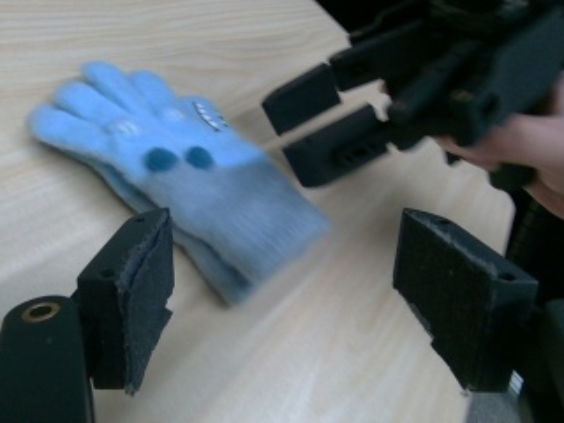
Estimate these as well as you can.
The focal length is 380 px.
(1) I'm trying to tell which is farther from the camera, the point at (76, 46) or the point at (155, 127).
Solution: The point at (76, 46)
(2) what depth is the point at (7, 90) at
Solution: 16 cm
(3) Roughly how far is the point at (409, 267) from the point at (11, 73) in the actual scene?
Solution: 19 cm
